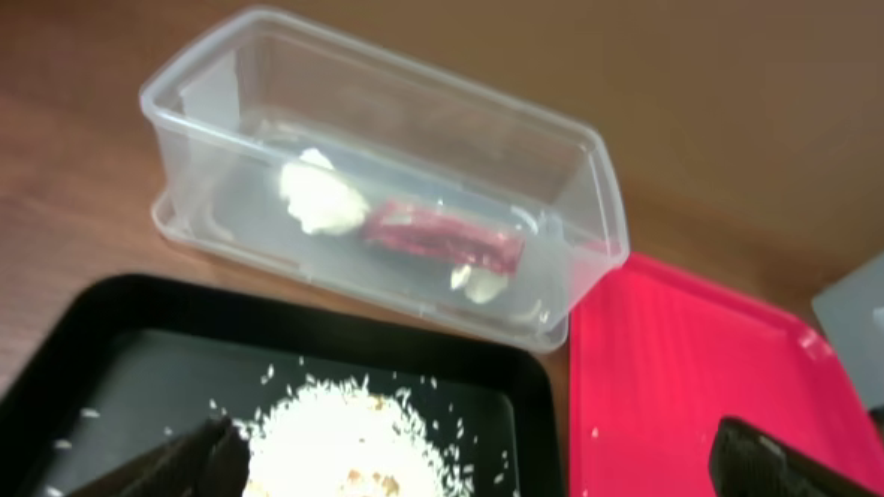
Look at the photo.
**Question:** Tell me the sideways distance I'd have to cover to line up with the black tray at [160, 345]. A rough figure will do.
**Answer:** Left: 19 cm

**Question:** How much reach is still needed along the approach axis to get level with the black tray at [160, 345]? A rough figure will do.
**Answer:** 16 cm

**Question:** Give me the fingertip distance to the red wrapper at [416, 231]. A rough figure will do.
**Answer:** 23 cm

